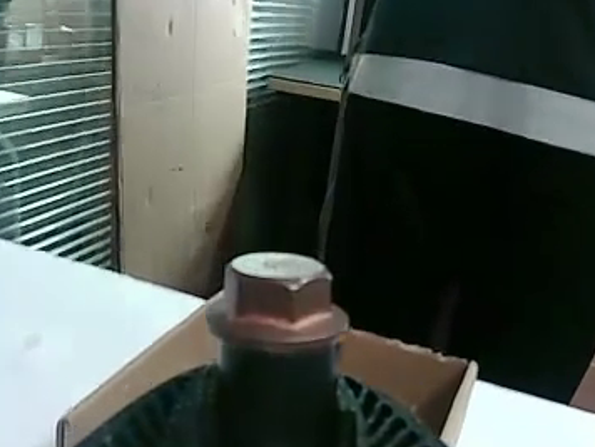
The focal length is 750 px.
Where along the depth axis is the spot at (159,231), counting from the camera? about 53.6 inches
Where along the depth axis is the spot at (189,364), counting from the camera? about 16.5 inches
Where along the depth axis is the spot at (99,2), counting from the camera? about 46.4 inches
